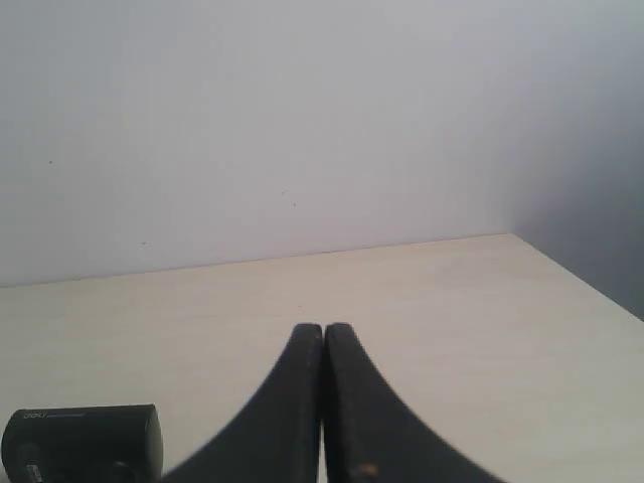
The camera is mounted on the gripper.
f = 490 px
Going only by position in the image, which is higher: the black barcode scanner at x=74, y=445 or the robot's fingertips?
the robot's fingertips
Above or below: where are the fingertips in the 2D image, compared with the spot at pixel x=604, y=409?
above
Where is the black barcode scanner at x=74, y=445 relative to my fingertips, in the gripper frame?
left by 15.0 centimeters, down by 16.5 centimeters, forward by 14.2 centimeters
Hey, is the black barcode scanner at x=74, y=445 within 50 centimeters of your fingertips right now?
yes
